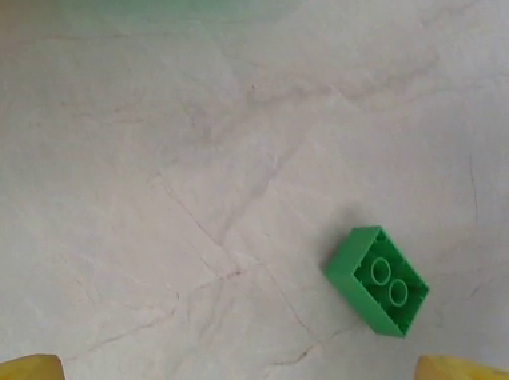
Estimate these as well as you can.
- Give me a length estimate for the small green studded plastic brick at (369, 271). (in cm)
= 5.3
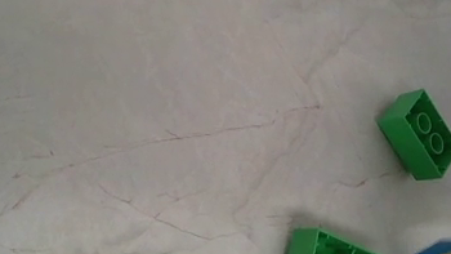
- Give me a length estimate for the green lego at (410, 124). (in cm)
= 5.3
